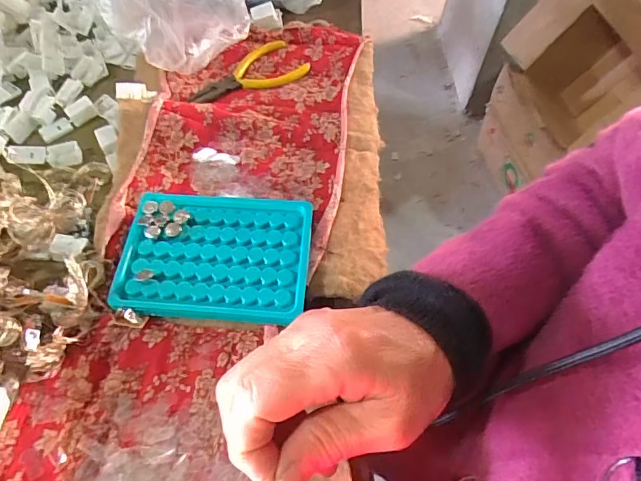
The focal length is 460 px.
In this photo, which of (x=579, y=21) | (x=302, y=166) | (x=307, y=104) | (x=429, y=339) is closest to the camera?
(x=429, y=339)

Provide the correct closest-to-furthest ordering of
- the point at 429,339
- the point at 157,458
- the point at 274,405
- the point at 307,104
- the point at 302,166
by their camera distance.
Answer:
the point at 274,405 → the point at 429,339 → the point at 157,458 → the point at 302,166 → the point at 307,104

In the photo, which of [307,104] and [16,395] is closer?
[16,395]

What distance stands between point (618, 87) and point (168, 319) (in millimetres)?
1150

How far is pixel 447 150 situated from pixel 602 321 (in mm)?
1179

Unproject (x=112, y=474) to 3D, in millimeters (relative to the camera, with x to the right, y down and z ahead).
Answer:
(-123, 138, 273)

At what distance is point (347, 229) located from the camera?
366 mm

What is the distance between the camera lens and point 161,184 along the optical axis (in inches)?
15.32

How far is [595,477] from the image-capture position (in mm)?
226

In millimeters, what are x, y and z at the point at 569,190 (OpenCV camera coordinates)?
(168, -34, 310)

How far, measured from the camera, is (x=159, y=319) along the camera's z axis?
32.1 centimetres

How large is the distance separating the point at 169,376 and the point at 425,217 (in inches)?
39.95

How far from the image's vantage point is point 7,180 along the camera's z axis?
1.256ft

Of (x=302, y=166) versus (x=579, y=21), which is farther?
(x=579, y=21)

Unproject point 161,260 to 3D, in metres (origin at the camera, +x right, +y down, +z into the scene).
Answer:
(-0.114, 0.014, 0.331)

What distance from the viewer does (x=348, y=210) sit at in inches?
14.84

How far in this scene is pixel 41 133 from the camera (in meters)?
0.429

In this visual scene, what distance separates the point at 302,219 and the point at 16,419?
0.220 m

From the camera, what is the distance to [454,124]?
56.09 inches

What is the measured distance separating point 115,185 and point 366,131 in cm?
22.5

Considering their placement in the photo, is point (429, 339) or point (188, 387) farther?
point (188, 387)

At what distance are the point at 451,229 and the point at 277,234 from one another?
37.66 inches

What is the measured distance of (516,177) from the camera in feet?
3.752
